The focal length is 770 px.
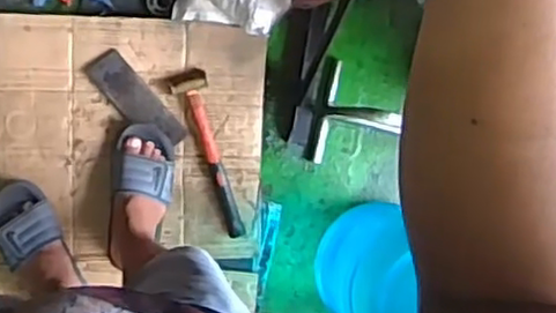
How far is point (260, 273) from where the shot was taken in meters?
1.50

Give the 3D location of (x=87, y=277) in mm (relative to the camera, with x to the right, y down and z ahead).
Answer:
(-360, 229, 1431)

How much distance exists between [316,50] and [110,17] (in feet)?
1.27

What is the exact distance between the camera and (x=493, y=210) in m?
0.36

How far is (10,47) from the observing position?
134.9 centimetres

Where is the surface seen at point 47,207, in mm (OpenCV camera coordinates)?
(-412, 91, 1352)

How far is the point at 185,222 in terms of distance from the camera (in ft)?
4.79

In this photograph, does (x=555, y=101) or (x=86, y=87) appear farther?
(x=86, y=87)

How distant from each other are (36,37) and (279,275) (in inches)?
25.38

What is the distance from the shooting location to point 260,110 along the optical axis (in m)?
1.45

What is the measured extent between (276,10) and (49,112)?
1.490 ft

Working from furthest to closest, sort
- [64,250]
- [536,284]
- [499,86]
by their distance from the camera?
[64,250], [536,284], [499,86]

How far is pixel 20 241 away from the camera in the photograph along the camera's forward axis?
134.3 centimetres

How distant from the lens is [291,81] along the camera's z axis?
147.2cm

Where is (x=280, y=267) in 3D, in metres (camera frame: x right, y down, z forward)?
(0.003, 0.217, 1.515)

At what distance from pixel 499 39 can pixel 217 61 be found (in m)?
1.12

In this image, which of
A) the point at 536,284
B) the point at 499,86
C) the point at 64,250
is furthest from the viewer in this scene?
the point at 64,250

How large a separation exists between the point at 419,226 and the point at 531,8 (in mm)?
141

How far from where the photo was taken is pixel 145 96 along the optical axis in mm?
1394

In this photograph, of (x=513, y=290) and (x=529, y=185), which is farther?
(x=513, y=290)

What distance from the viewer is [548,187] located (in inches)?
13.73

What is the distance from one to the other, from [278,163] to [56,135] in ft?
1.41

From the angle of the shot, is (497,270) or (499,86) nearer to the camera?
(499,86)
